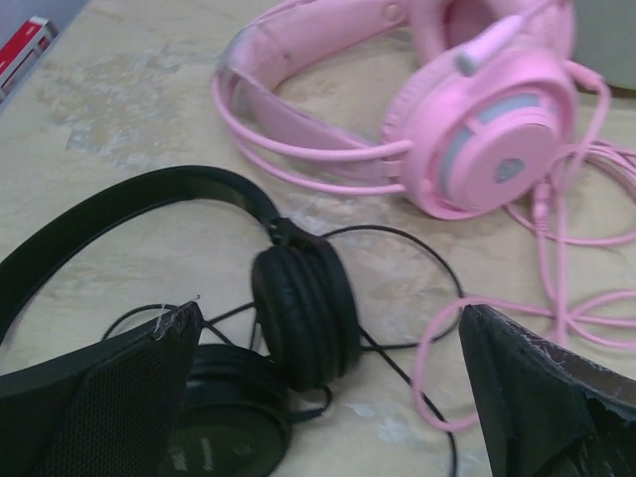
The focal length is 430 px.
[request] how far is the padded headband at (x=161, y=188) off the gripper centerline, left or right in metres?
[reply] Left: 0.108 meters.
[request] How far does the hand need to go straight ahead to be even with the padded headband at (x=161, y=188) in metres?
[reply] 0.107 meters.
